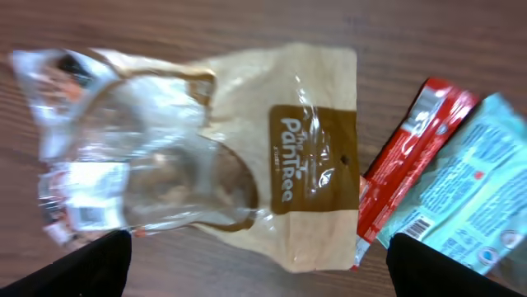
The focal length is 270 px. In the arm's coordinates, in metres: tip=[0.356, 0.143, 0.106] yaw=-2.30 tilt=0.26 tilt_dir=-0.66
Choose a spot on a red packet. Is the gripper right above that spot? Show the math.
Red packet: at (408, 157)
Spot straight below the gripper: (263, 182)
Offset right in the image: about 0.103 m
Offset up in the image: about 0.013 m
Image right, in the arm's axes = (cos(yaw), sin(yaw)) = (cos(-2.30), sin(-2.30)) = (-0.666, -0.746)
Image up, in the arm's axes = (-sin(yaw), cos(yaw)) = (0.746, -0.666)
Move = offset right * image right + offset up * image up = 0.103 * (-0.666, -0.746) + 0.013 * (0.746, -0.666) = (-0.059, -0.085) m
Target = tip + move = (0.356, 0.143) + (-0.059, -0.085) = (0.297, 0.058) m
Distance to move = sqrt((-0.059)^2 + (-0.085)^2) = 0.103 m
Lined up (within 0.02 m)? 0.103 >= 0.02, so no
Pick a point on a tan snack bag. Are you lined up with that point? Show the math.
Tan snack bag: at (248, 157)
Spot straight below the gripper: (263, 182)
Offset right in the image: about -0.011 m
Offset up in the image: about 0.015 m
Image right, in the arm's axes = (cos(yaw), sin(yaw)) = (cos(-2.30), sin(-2.30)) = (-0.666, -0.746)
Image up, in the arm's axes = (-sin(yaw), cos(yaw)) = (0.746, -0.666)
Move = offset right * image right + offset up * image up = -0.011 * (-0.666, -0.746) + 0.015 * (0.746, -0.666) = (0.019, -0.002) m
Target = tip + move = (0.356, 0.143) + (0.019, -0.002) = (0.375, 0.141) m
Distance to move = sqrt(0.019^2 + (-0.002)^2) = 0.019 m
Lined up (within 0.02 m)? 0.019 < 0.02, so yes
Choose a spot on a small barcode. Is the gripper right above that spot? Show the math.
Small barcode: at (412, 227)
Spot straight below the gripper: (263, 182)
Offset right in the image: about 0.108 m
Offset up in the image: about -0.038 m
Image right, in the arm's axes = (cos(yaw), sin(yaw)) = (cos(-2.30), sin(-2.30)) = (-0.666, -0.746)
Image up, in the arm's axes = (-sin(yaw), cos(yaw)) = (0.746, -0.666)
Move = offset right * image right + offset up * image up = 0.108 * (-0.666, -0.746) + (-0.038) * (0.746, -0.666) = (-0.100, -0.055) m
Target = tip + move = (0.356, 0.143) + (-0.100, -0.055) = (0.256, 0.088) m
Distance to move = sqrt((-0.100)^2 + (-0.055)^2) = 0.114 m
Lined up (within 0.02 m)? 0.114 >= 0.02, so no
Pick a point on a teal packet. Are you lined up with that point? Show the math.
Teal packet: at (470, 190)
Spot straight below the gripper: (263, 182)
Offset right in the image: about 0.141 m
Offset up in the image: about -0.008 m
Image right, in the arm's axes = (cos(yaw), sin(yaw)) = (cos(-2.30), sin(-2.30)) = (-0.666, -0.746)
Image up, in the arm's axes = (-sin(yaw), cos(yaw)) = (0.746, -0.666)
Move = offset right * image right + offset up * image up = 0.141 * (-0.666, -0.746) + (-0.008) * (0.746, -0.666) = (-0.100, -0.100) m
Target = tip + move = (0.356, 0.143) + (-0.100, -0.100) = (0.256, 0.043) m
Distance to move = sqrt((-0.100)^2 + (-0.100)^2) = 0.141 m
Lined up (within 0.02 m)? 0.141 >= 0.02, so no
